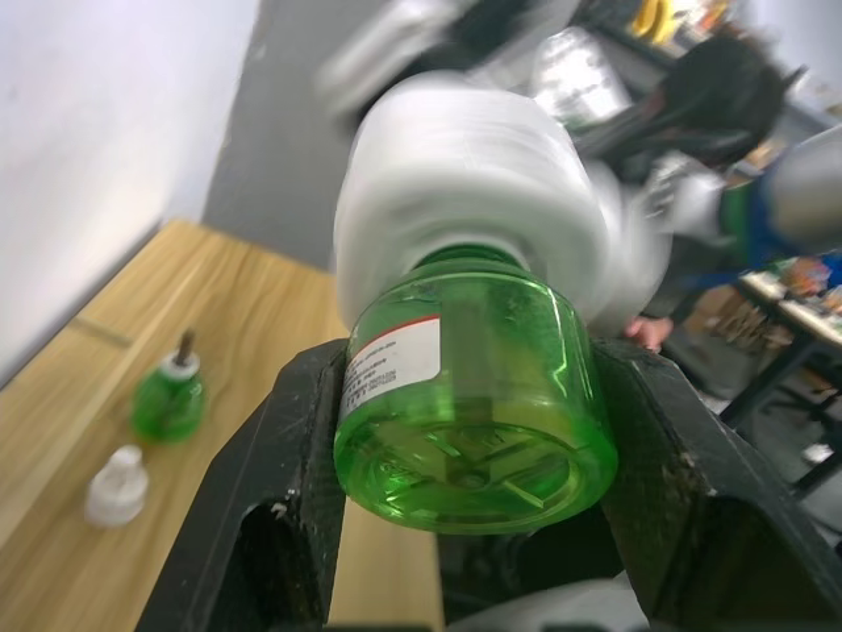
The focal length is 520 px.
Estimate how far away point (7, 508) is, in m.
0.254
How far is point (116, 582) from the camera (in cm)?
25.1
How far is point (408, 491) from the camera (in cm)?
7.9
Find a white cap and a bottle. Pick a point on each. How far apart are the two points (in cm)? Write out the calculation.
White cap: at (116, 486), depth: about 26.1 cm
Bottle: at (474, 396), depth: about 6.4 cm
Gap across the image: about 18.0 cm
Depth gap = 26.1 - 6.4 = 19.7 cm
Total distance = sqrt(gap across the image^2 + depth gap^2) = sqrt(18.0^2 + 19.7^2) = 26.7 cm
